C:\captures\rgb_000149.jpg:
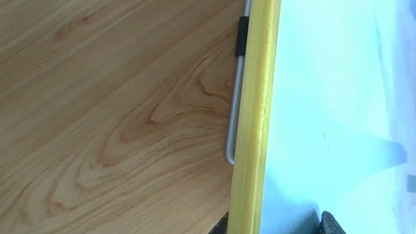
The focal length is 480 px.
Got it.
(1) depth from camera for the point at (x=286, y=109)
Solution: 12.4 cm, roughly.
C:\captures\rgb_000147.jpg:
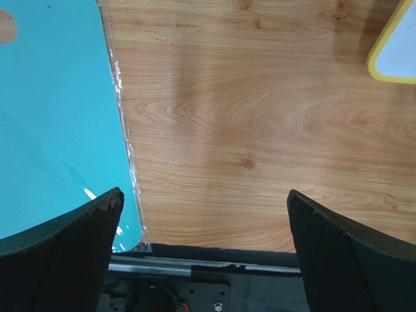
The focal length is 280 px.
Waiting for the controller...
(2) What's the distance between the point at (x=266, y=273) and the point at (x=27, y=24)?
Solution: Somewhere around 39.0 cm.
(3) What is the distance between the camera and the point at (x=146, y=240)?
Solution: 35.0 cm, roughly.
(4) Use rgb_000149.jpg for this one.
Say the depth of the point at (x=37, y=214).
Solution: Approximately 27.0 cm.
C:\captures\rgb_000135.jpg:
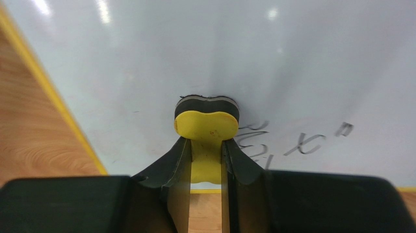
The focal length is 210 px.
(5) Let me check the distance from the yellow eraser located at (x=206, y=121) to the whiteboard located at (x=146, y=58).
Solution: It comes to 5.5 cm.
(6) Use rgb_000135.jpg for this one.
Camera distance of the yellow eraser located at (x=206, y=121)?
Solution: Close to 12.0 cm.
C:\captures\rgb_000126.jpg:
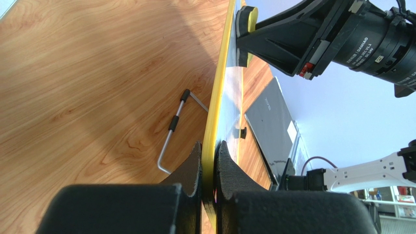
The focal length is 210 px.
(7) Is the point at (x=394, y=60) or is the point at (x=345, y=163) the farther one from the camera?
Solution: The point at (x=345, y=163).
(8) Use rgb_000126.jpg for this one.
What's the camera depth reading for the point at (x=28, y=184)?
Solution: Its depth is about 19.2 cm.
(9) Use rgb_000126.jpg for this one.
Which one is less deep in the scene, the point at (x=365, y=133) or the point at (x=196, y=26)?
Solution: That would be the point at (x=196, y=26).
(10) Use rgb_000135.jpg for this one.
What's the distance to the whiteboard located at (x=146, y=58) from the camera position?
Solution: Its depth is about 13.0 cm.
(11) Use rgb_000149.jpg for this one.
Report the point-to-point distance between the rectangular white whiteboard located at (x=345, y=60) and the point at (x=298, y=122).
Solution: About 4.9 cm.
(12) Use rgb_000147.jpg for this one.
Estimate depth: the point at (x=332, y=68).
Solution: Close to 28.2 cm.
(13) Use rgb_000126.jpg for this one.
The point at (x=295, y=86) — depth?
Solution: The depth is 75.0 cm.
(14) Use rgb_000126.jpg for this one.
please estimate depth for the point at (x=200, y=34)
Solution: I'd say 44.3 cm.
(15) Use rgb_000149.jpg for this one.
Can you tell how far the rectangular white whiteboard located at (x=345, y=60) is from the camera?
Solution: I'd estimate 16.7 cm.
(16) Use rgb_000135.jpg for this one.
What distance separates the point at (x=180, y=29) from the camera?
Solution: About 11.9 cm from the camera.
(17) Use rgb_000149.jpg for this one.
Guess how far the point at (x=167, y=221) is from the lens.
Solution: 29.5 cm or so.
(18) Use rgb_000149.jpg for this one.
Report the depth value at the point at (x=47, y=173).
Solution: Estimated at 27.5 cm.
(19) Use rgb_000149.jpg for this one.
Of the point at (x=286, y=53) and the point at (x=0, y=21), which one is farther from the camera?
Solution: The point at (x=0, y=21) is further away.
